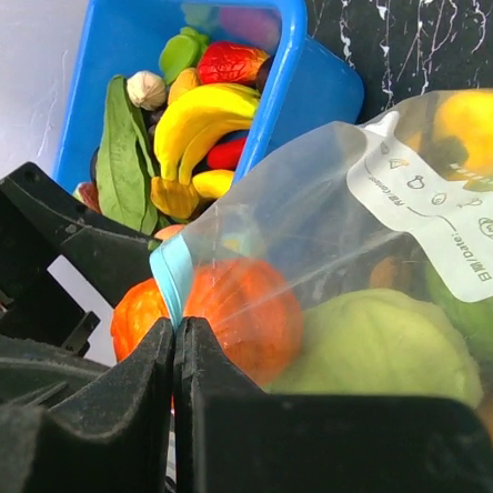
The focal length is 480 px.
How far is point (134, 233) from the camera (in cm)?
24.7
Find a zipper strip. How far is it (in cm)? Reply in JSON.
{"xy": [171, 272], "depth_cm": 16.2}
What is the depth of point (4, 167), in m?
0.65
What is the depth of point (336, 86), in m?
0.37
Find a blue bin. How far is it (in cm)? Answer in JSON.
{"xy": [289, 67], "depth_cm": 31.3}
